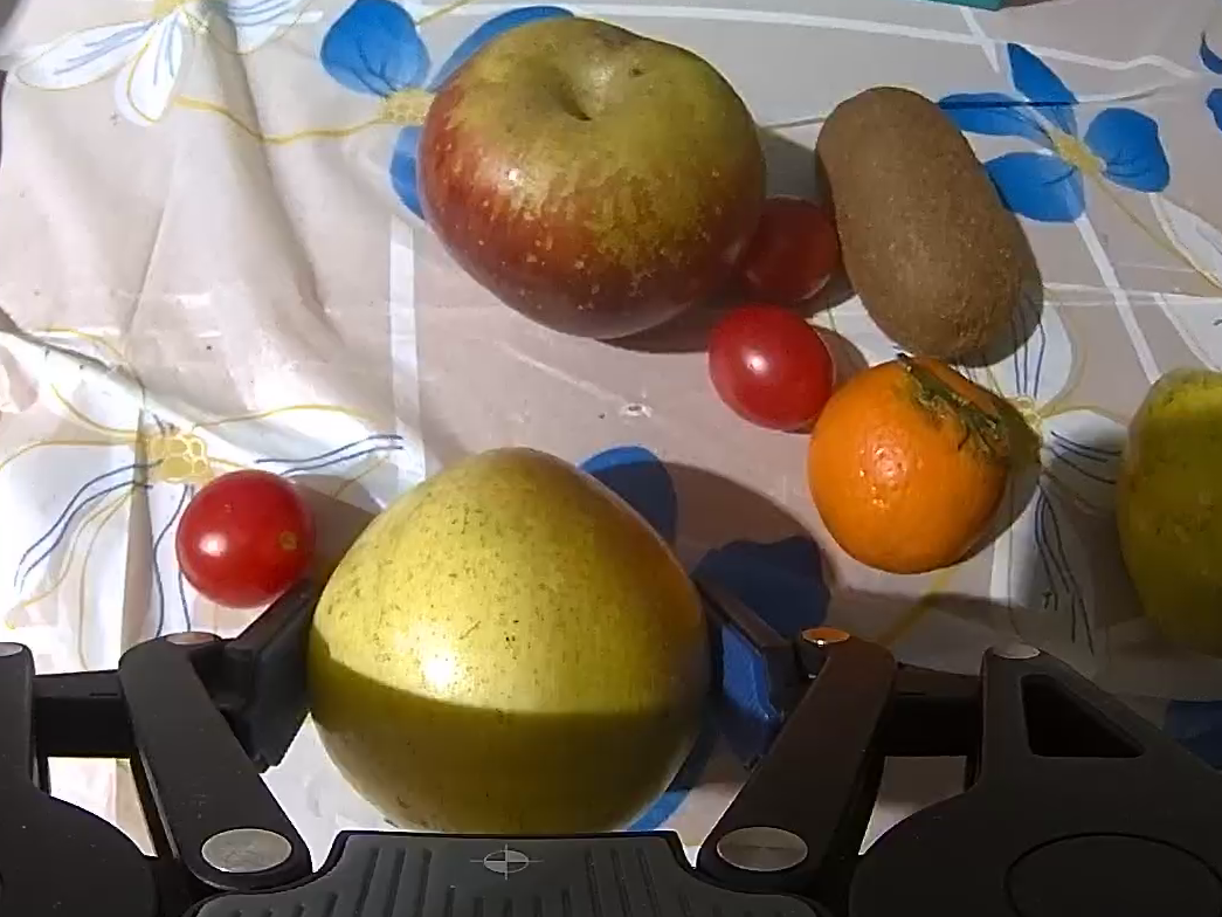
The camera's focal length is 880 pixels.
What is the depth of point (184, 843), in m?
0.06
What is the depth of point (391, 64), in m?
0.24
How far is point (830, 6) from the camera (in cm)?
26.2
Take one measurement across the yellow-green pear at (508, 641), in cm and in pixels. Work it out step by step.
Real span ≈ 5.6 cm
Edges: (308, 641), (709, 641)
Span in pixels = 709 - 308 = 401 px
